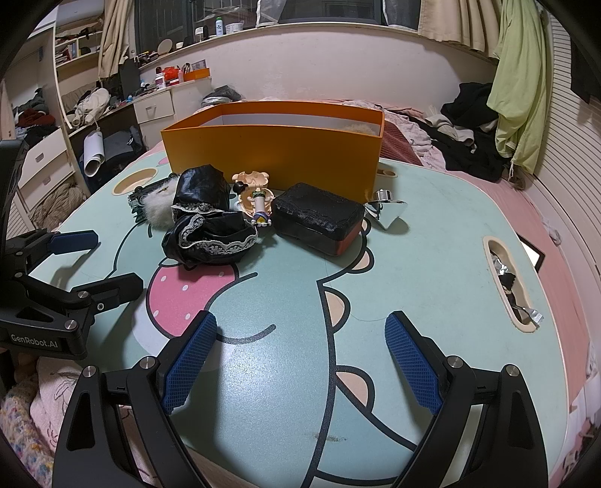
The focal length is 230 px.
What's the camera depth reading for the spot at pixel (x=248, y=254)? Around 15.7cm.
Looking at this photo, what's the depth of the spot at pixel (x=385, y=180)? That's 23.7cm.
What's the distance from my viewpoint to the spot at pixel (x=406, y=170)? The spot at pixel (x=406, y=170) sits about 26.0cm away.
